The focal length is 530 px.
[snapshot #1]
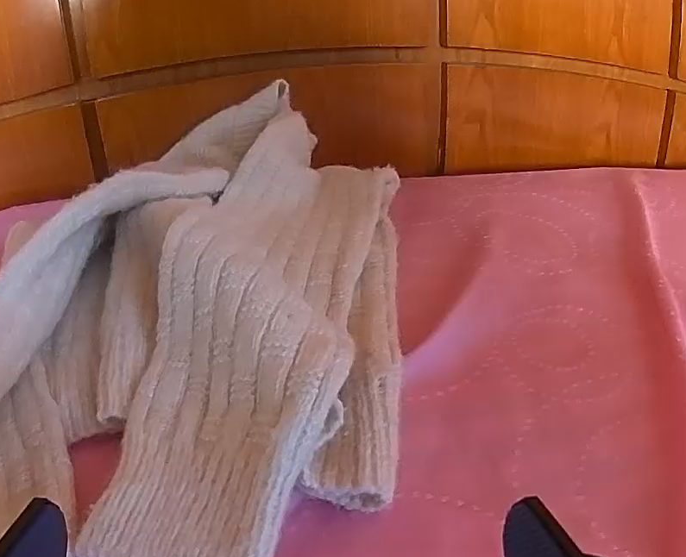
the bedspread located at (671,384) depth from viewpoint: 11.9 in.
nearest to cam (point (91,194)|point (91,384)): Point (91,384).
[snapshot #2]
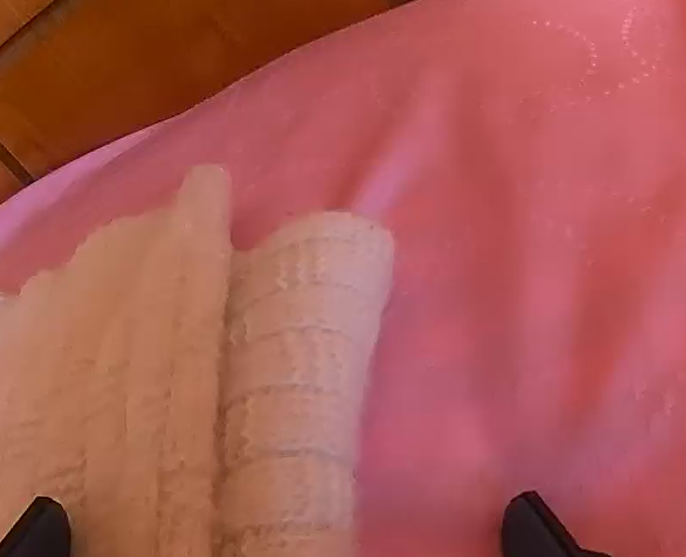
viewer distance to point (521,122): 8.4 in.
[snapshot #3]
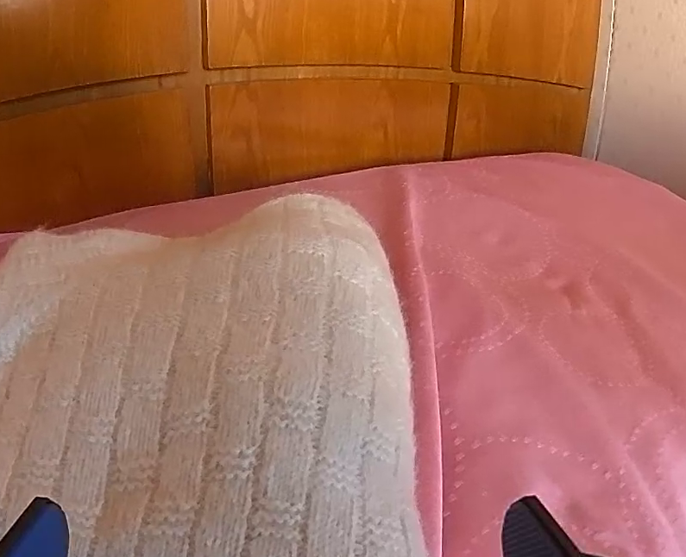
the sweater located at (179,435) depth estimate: 7.6 in.
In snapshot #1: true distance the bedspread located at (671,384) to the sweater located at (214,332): 11.7 in.
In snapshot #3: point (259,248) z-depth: 11.5 in.
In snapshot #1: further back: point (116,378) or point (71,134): Point (71,134).
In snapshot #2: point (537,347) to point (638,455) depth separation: 1.3 in.
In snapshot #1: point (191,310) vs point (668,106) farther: Point (668,106).
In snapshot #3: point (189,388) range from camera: 8.3 in.
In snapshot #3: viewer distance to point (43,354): 8.8 in.
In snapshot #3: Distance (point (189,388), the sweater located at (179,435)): 1.0 in.
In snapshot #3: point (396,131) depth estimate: 33.4 in.
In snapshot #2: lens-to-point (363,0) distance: 16.8 in.
